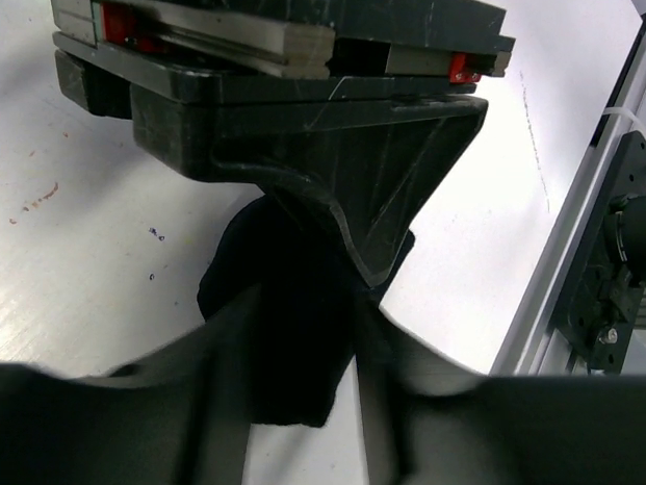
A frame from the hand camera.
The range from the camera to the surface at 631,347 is 0.291m.
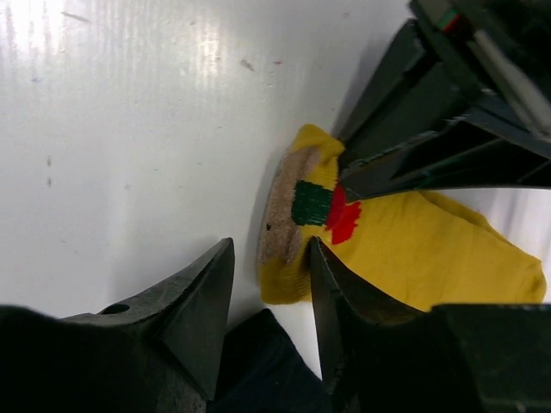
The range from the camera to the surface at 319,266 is 0.115m.
